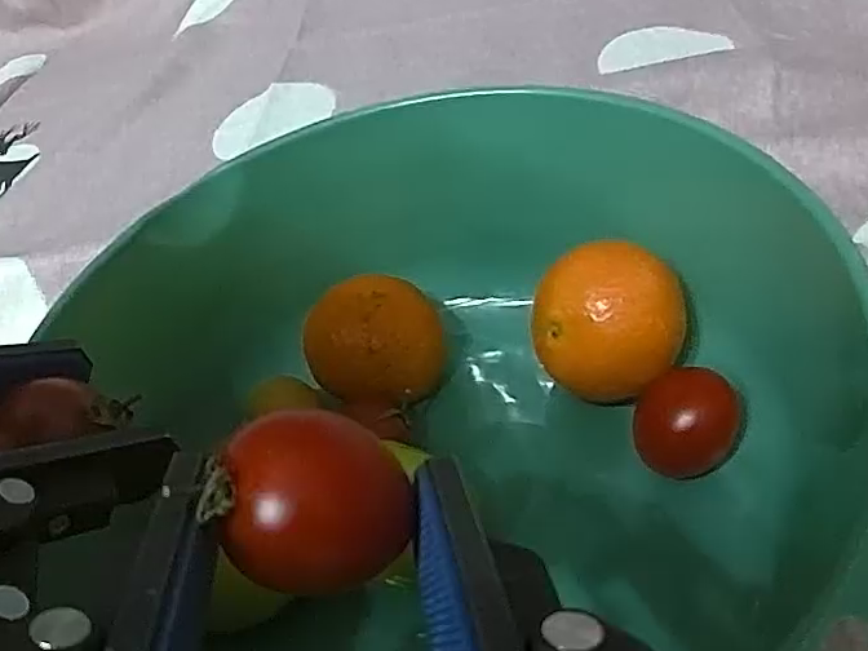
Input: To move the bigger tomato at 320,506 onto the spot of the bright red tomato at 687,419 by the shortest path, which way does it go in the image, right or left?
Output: Right.
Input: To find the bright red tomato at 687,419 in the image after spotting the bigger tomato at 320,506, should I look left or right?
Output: Right.
